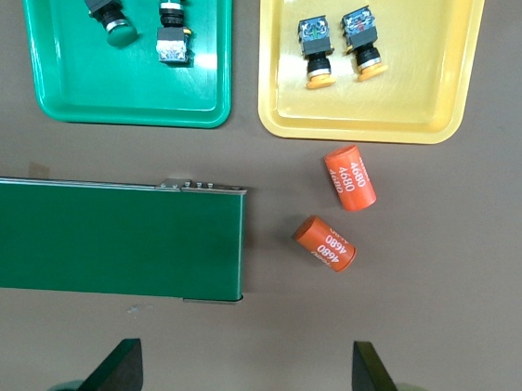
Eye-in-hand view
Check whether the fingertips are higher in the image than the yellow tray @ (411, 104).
no

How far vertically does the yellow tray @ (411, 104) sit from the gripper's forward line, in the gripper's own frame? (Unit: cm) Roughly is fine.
up by 18

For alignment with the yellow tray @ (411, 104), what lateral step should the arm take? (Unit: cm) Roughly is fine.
right by 20

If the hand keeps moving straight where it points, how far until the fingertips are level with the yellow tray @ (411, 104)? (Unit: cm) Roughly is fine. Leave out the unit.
34

